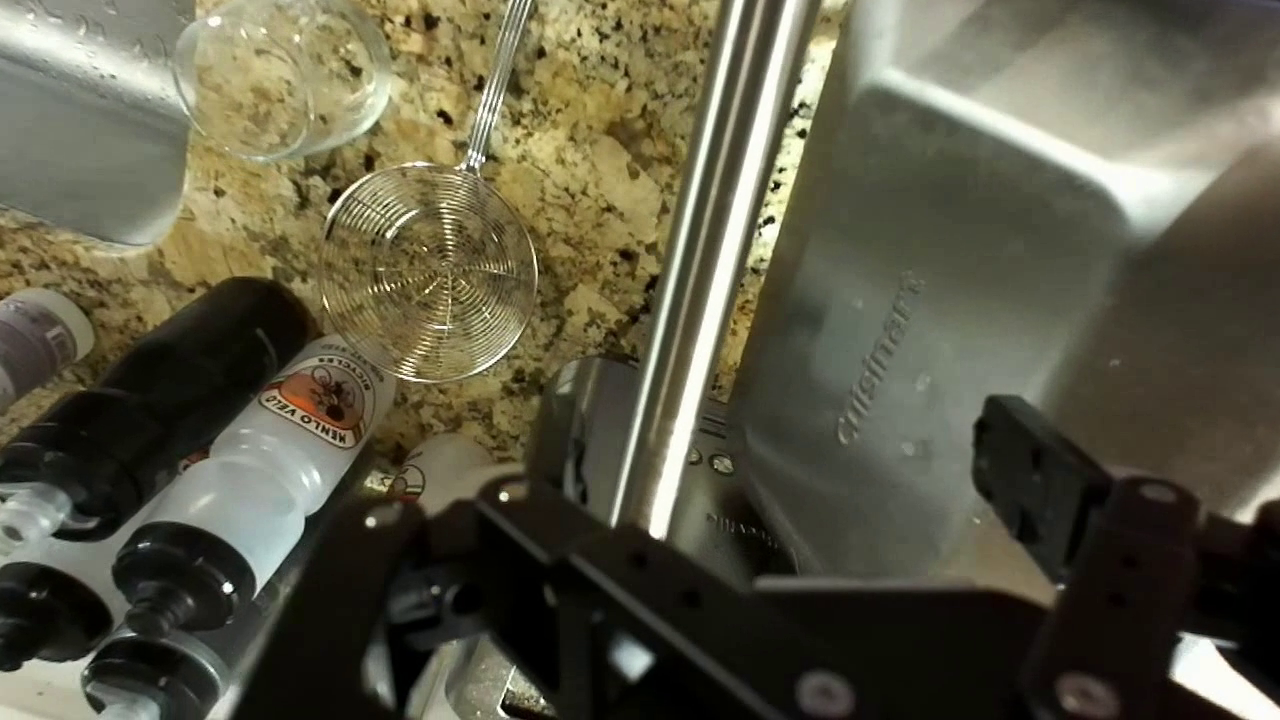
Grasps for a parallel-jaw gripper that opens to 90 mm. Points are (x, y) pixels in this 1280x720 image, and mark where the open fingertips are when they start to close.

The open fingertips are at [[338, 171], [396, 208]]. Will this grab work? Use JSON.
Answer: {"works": true}

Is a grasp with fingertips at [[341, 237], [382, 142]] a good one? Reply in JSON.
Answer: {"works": false, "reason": "blocked"}

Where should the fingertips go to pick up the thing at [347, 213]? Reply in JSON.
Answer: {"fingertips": [[338, 181], [391, 209]]}

